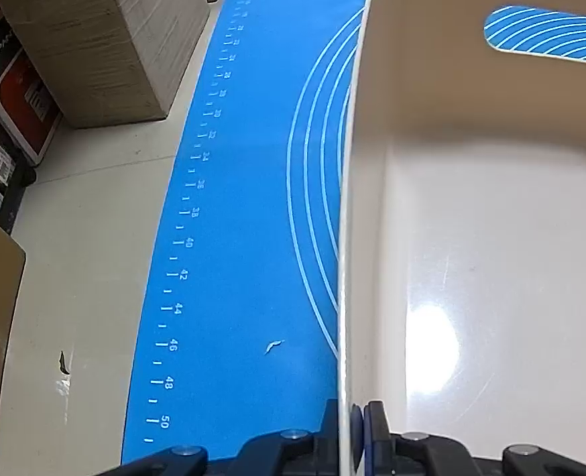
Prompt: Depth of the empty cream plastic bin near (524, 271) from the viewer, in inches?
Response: That's 9.3 inches.

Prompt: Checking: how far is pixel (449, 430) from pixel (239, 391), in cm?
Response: Around 9.9 centimeters.

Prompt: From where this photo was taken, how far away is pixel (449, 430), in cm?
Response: Around 20.1 centimeters.

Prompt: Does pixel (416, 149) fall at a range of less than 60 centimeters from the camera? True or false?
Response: true

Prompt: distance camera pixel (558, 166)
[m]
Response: The camera is 0.263 meters from pixel (558, 166).

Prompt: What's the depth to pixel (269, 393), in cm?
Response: About 22.6 centimeters from the camera.

